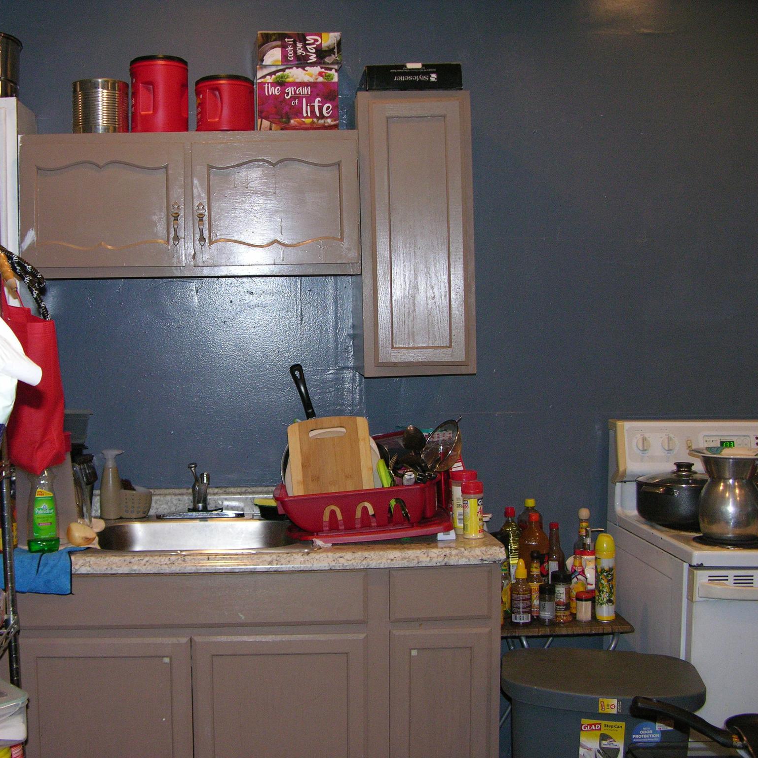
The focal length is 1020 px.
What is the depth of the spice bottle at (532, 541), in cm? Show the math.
Opposite edges: (539, 515), (529, 571)
Actual size ≈ 15.8 cm
Size in the image = sqrt((539 - 529)^2 + (571 - 515)^2) = 57 px
Depth = focal length * actual size / size in the image = 1020 * 15.8 / 57 = 282.7 cm
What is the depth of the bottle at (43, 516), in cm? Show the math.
Opposite edges: (44, 470), (51, 552)
Actual size ≈ 20.1 cm
Size in the image = sqrt((51 - 44)^2 + (552 - 470)^2) = 82 px
Depth = focal length * actual size / size in the image = 1020 * 20.1 / 82 = 250.0 cm
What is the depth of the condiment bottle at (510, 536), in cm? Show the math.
Opposite edges: (514, 507), (510, 573)
Actual size ≈ 18.6 cm
Size in the image = sqrt((514 - 510)^2 + (573 - 507)^2) = 66 px
Depth = focal length * actual size / size in the image = 1020 * 18.6 / 66 = 287.5 cm
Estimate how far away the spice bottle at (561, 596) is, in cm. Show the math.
Opposite edges: (560, 569), (563, 622)
Actual size ≈ 14.2 cm
Size in the image = sqrt((563 - 560)^2 + (622 - 569)^2) = 53 px
Depth = focal length * actual size / size in the image = 1020 * 14.2 / 53 = 273.3 cm
